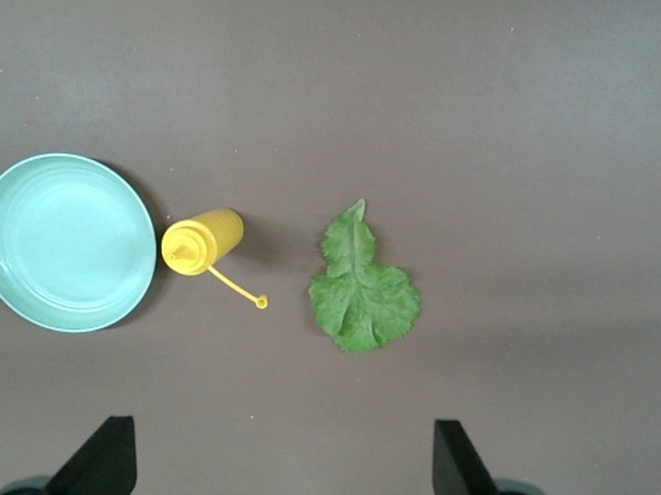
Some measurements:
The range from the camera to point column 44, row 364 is 0.596 m.
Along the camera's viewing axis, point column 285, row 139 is 0.547 m out.
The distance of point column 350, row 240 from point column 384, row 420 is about 0.222 m.
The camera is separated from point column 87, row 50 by 0.533 m.
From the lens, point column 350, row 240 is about 0.554 m away.
